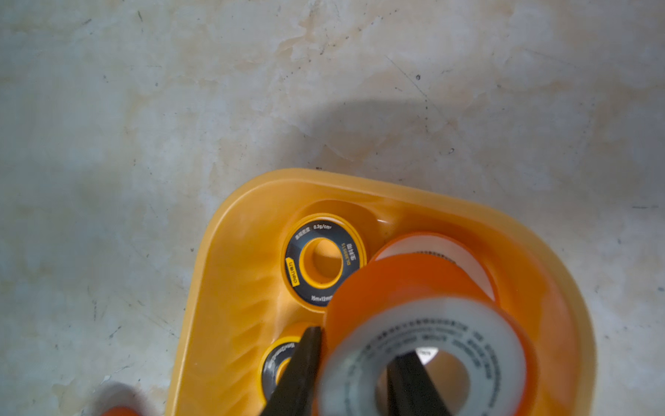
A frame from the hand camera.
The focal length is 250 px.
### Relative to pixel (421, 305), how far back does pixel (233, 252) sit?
2.7 inches.

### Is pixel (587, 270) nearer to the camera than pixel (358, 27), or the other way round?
Pixel (587, 270).

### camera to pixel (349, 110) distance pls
6.9 inches.

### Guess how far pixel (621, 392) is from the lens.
5.1 inches.

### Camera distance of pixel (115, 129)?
9.2 inches.

